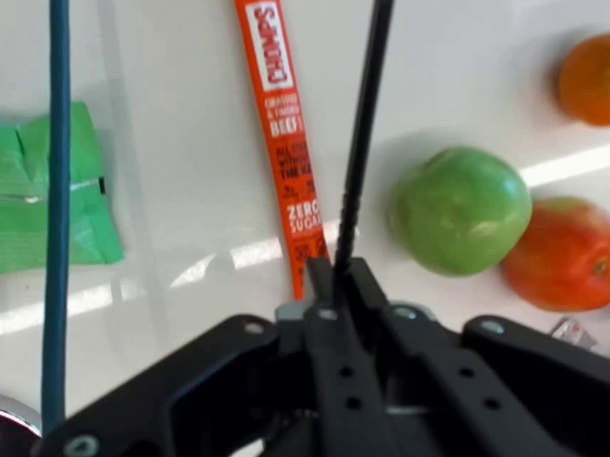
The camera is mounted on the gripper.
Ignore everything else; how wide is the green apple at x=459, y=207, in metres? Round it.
approx. 0.07 metres
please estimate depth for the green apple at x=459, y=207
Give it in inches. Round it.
approx. 11 inches
